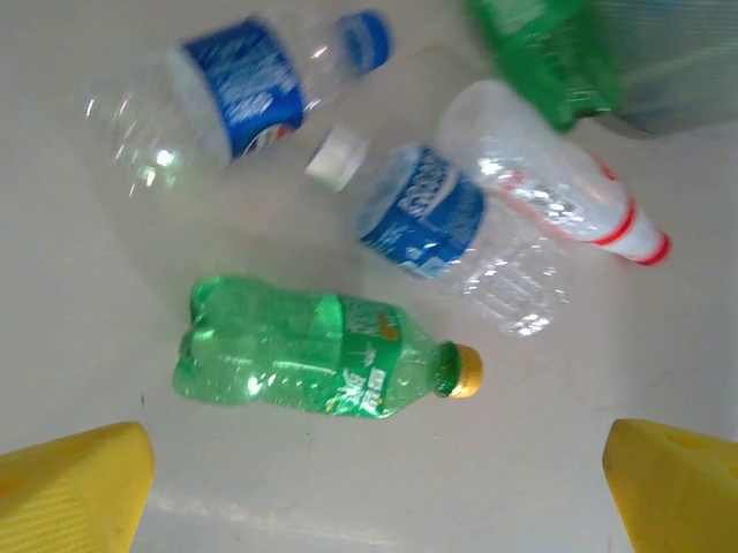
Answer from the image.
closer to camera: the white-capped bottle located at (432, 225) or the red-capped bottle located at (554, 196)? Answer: the white-capped bottle
